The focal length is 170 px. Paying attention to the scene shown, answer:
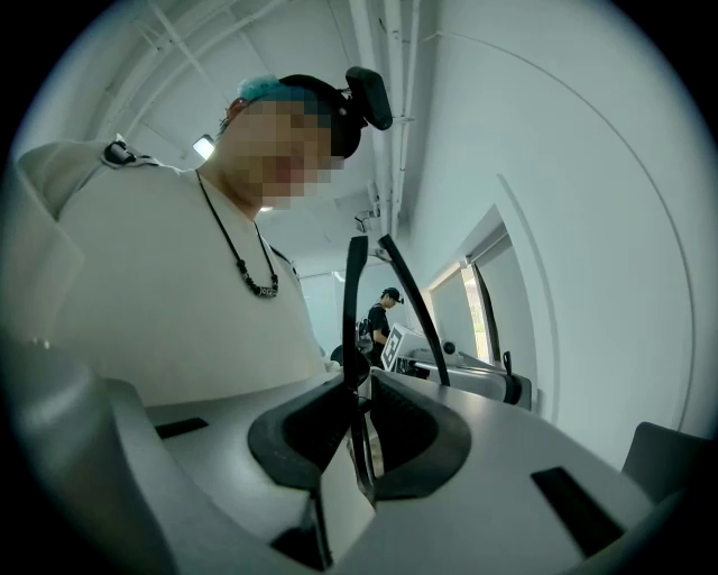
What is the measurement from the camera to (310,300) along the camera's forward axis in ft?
9.945

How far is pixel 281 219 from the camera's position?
2.881m

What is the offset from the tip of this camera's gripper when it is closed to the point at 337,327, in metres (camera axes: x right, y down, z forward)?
(-0.429, 0.599, 2.798)

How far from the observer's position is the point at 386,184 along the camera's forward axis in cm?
175.7

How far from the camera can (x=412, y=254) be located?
290.3 centimetres

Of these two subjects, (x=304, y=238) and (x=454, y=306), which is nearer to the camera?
(x=454, y=306)

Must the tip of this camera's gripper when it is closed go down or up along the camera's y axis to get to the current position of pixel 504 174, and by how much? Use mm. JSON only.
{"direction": "up", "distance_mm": 547}

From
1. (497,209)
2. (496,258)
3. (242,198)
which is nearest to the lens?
(242,198)

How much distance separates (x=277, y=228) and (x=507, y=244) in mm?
3383

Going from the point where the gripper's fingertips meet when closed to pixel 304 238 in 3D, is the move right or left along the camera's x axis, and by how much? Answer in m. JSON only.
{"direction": "left", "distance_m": 1.039}

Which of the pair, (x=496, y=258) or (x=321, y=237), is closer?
(x=496, y=258)

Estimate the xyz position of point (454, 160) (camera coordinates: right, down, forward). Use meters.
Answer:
(0.612, -0.858, 0.872)

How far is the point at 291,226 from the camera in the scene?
2.921 m

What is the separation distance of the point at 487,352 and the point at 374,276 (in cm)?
211.7

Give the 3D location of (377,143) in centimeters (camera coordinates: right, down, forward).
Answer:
(13.5, -128.5, 120.6)

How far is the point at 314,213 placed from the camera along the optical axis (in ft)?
9.344

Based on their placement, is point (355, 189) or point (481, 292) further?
point (355, 189)

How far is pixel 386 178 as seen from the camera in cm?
165.9

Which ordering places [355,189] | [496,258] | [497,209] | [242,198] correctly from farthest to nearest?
[355,189]
[496,258]
[497,209]
[242,198]

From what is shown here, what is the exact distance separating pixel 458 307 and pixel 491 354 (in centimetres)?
67.2

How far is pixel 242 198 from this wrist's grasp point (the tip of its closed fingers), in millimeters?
241

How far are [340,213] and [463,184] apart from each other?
7.597 feet

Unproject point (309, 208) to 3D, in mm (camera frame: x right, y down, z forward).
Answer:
(-958, -1479, 2818)

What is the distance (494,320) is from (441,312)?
3.678 ft

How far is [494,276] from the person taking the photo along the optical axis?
103.5 cm

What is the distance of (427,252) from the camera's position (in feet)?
6.428

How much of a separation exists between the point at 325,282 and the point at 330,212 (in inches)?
49.51
